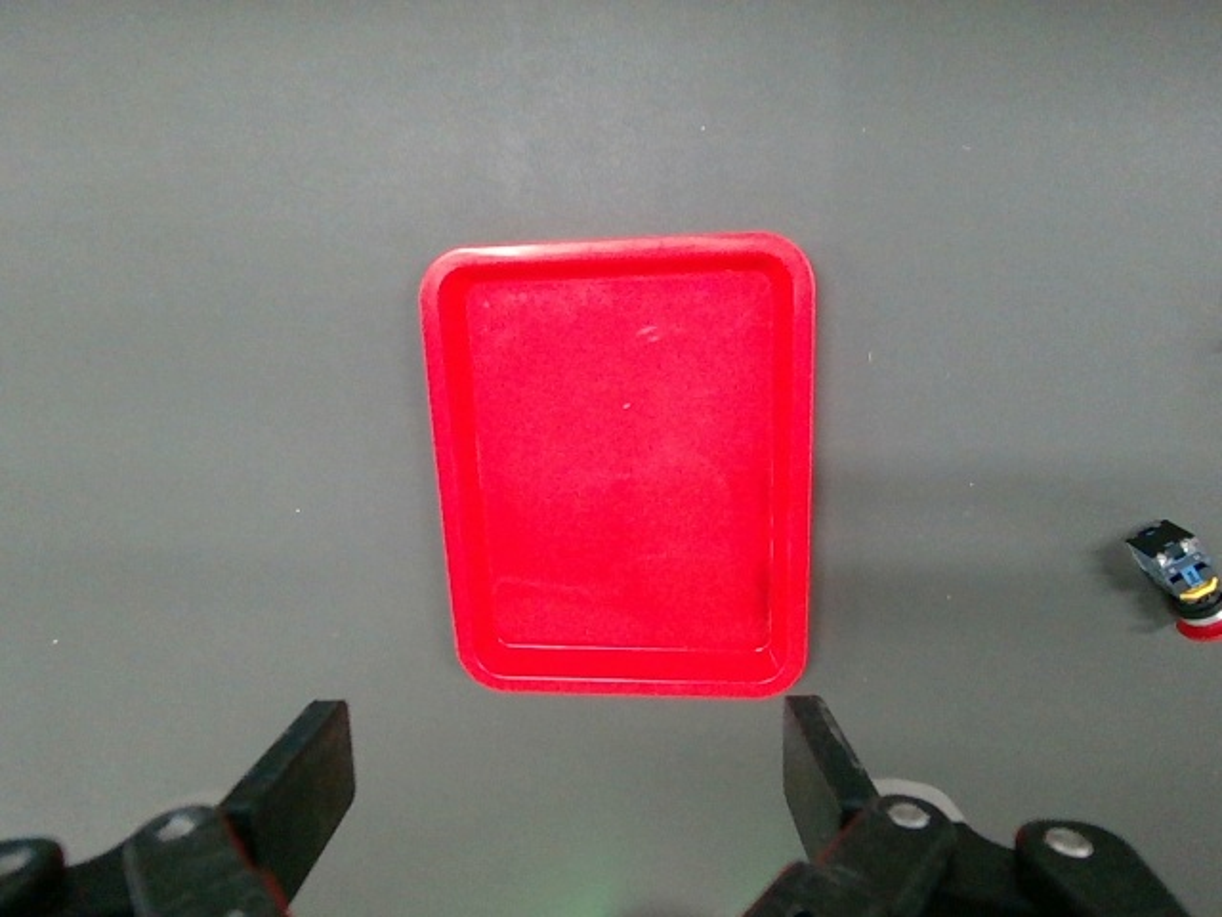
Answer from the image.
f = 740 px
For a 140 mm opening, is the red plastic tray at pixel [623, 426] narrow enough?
nope
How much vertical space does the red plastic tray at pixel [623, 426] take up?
22 mm
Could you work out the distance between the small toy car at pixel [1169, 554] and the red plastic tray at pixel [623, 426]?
373 mm
